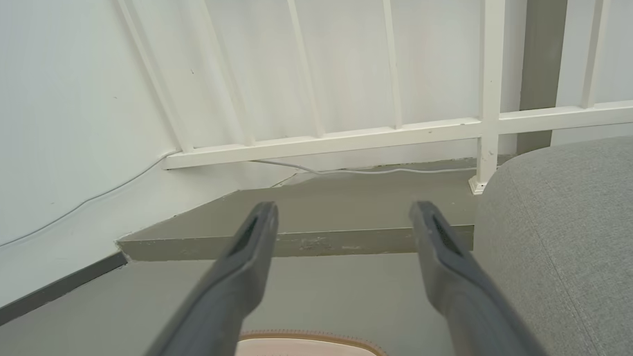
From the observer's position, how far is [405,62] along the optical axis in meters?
0.96

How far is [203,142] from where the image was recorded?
1.03 meters

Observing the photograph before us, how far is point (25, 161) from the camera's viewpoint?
2.680 ft

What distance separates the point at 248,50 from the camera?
1013 millimetres

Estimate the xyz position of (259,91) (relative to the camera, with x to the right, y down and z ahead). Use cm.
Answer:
(-17.4, -26.9, 107.0)

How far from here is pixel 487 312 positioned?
70 mm

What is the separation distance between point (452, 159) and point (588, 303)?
0.80 metres

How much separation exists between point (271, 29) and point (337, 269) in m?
0.69

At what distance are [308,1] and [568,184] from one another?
821 millimetres

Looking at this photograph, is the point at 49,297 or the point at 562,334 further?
the point at 49,297

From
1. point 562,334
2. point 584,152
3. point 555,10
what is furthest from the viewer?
point 555,10

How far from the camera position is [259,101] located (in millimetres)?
1080

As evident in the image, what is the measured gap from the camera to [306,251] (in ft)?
2.79

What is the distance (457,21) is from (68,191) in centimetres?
110.9

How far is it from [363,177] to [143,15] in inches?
28.18

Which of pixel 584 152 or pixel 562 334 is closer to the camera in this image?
pixel 562 334

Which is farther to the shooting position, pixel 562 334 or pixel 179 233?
pixel 179 233

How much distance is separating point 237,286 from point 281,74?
102.3cm

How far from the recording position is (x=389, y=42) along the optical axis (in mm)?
717

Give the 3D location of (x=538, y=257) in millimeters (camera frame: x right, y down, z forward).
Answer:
(216, 77, 313)

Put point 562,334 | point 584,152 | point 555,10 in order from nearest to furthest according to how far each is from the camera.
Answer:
point 562,334 < point 584,152 < point 555,10

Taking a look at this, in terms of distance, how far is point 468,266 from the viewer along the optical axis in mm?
80

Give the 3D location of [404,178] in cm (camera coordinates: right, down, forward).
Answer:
(25.6, 0.3, 96.2)
